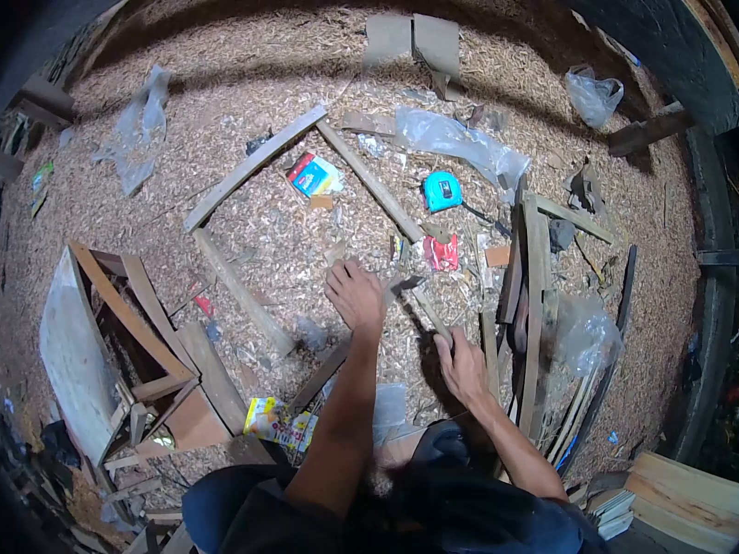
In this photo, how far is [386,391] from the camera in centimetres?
53.7

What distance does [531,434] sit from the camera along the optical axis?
0.493 m

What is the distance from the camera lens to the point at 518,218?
547 mm

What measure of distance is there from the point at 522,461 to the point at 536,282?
0.340 metres

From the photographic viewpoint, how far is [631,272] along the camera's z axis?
578 mm

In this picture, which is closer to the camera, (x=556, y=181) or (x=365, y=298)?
(x=365, y=298)

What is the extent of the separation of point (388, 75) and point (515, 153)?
345 mm

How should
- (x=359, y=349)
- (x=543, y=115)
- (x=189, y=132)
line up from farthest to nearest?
(x=543, y=115)
(x=189, y=132)
(x=359, y=349)

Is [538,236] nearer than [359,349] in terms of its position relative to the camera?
No

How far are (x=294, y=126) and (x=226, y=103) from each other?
0.715 ft

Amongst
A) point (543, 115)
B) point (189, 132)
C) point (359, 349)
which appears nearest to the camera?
point (359, 349)

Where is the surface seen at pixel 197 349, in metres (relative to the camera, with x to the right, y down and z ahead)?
(-0.344, 0.142, 0.478)

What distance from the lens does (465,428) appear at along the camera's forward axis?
1.750 feet

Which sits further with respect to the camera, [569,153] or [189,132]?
[569,153]

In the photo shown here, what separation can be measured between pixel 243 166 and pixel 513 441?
2.151 feet

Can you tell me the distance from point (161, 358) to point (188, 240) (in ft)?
0.754

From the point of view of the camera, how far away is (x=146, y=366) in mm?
375

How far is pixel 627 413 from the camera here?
611mm

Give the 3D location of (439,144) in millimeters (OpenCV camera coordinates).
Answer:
(142, -277, 537)

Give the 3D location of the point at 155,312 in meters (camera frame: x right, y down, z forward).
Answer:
(-0.425, 0.068, 0.441)

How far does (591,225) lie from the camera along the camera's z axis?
1.854ft

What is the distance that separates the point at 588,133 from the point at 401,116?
555 millimetres

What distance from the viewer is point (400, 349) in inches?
21.45
